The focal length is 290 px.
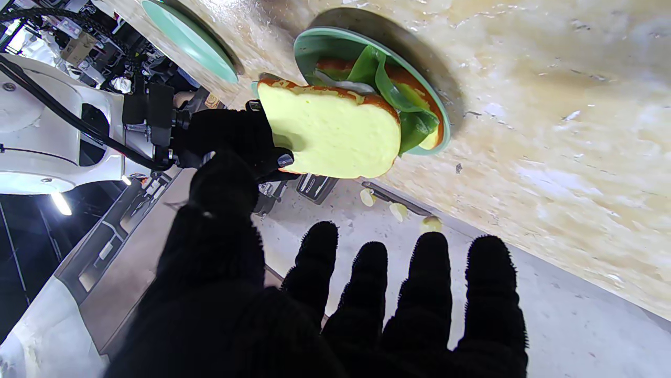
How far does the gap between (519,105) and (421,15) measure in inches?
3.75

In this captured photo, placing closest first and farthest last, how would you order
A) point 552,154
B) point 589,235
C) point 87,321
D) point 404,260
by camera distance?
point 552,154, point 589,235, point 404,260, point 87,321

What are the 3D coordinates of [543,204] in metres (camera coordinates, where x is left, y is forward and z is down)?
(-0.231, 0.313, 0.012)

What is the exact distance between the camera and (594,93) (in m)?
0.165

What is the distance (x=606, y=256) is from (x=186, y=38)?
2.289 ft

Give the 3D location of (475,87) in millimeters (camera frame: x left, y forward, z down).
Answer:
(-108, 216, -80)

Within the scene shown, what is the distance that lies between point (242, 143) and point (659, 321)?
0.640m

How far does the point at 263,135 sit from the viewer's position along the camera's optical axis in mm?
330

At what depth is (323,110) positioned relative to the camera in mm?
251

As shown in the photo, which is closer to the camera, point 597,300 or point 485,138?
point 485,138

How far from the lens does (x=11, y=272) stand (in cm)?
259.7

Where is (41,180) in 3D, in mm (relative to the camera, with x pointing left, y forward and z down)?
(228, 220, -10)

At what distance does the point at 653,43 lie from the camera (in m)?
0.125

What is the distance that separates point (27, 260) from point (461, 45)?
4.069m

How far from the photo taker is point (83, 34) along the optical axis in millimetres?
1900

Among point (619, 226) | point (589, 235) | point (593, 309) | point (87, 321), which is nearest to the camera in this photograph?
point (619, 226)

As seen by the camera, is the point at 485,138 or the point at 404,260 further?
the point at 404,260

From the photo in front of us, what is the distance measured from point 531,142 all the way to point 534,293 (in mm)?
393

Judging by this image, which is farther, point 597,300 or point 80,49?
point 80,49

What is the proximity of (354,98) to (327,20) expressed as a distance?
0.079 m

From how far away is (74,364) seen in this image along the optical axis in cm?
77.3

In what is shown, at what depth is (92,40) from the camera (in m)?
1.957

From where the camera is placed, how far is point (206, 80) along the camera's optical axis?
2.478 feet
